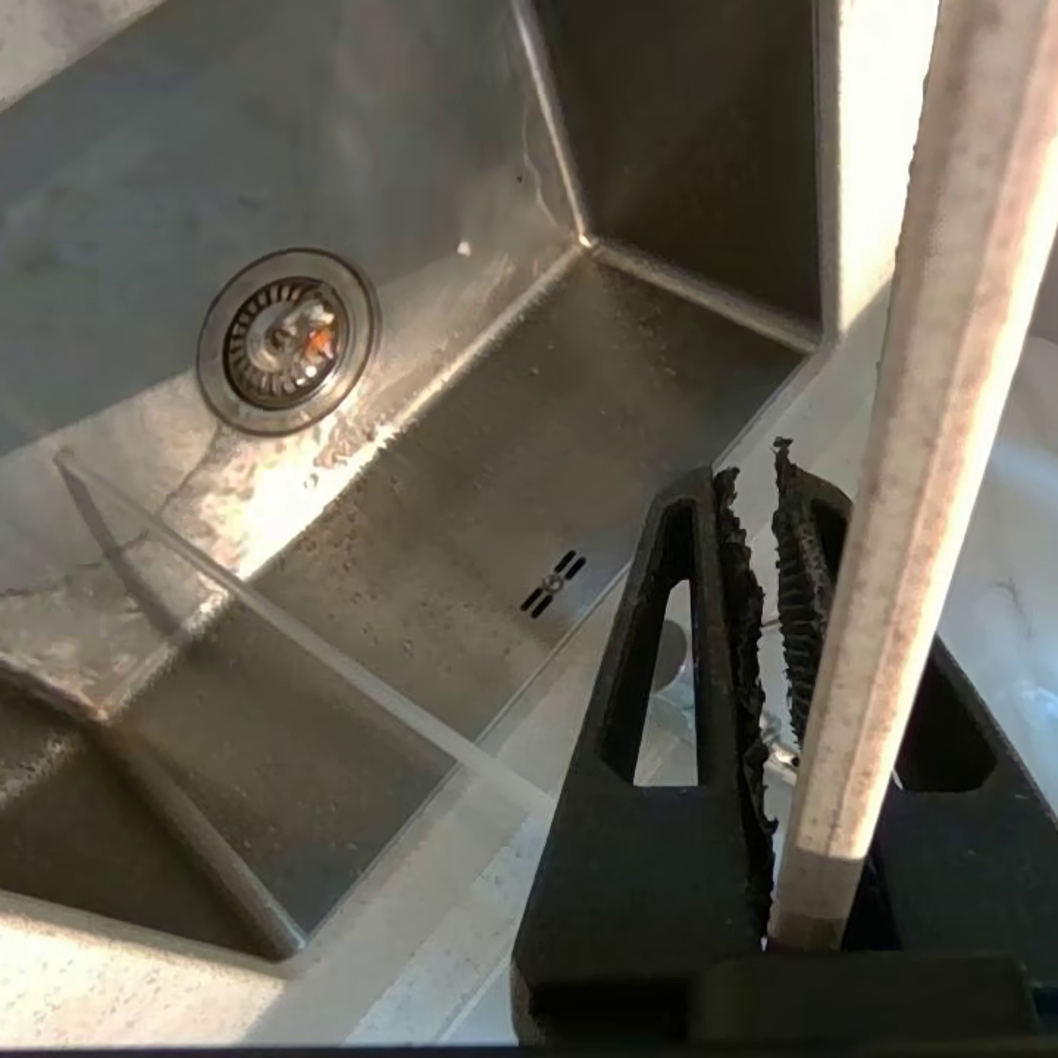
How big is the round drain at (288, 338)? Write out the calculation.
Real size ≈ 11.6 cm
Endpoints: (216, 411), (355, 271)
Apparent size = √((355 − 216)² + (411 − 271)²) = 197 px
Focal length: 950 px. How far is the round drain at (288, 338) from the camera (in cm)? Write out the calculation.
Depth = focal length × real size ÷ apparent size = 950 × 11.6 ÷ 197 = 55.9 cm
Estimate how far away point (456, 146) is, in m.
0.582
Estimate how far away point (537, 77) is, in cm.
59.7
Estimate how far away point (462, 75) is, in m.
0.555
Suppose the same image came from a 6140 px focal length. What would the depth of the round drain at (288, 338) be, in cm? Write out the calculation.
Depth = focal length × real size ÷ apparent size = 6140 × 11.6 ÷ 197 = 361.5 cm
